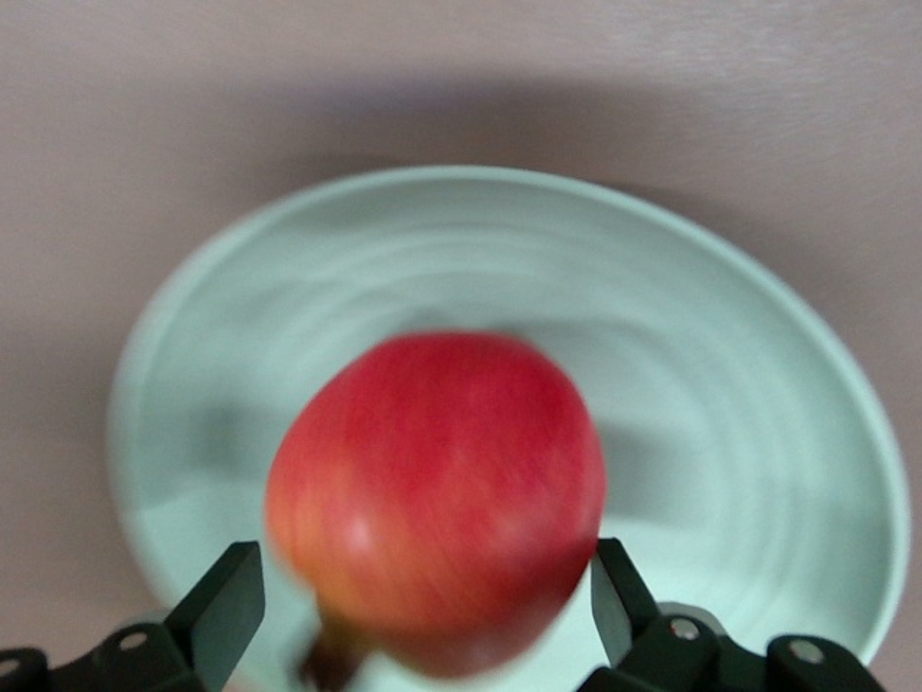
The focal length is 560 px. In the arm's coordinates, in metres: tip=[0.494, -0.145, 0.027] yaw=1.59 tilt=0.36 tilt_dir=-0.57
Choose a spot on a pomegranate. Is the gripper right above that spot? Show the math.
Pomegranate: at (440, 498)
Going straight down, the gripper lands at: (427, 551)
Offset right in the image ≈ 0.012 m
Offset up in the image ≈ 0.043 m
Image right, in the arm's axes = (cos(yaw), sin(yaw)) = (cos(1.59), sin(1.59)) = (-0.019, 1.000)
Image up, in the arm's axes = (-sin(yaw), cos(yaw)) = (-1.000, -0.019)
Move = offset right · image right + offset up · image up = 0.012 · (-0.019, 1.000) + 0.043 · (-1.000, -0.019) = (-0.043, 0.011) m
Target = tip + move = (0.494, -0.145) + (-0.043, 0.011) = (0.451, -0.134) m
Length of the move = √((-0.043)² + 0.011²) = 0.044 m
Lined up (within 0.02 m)? 0.044 ≥ 0.02, so no
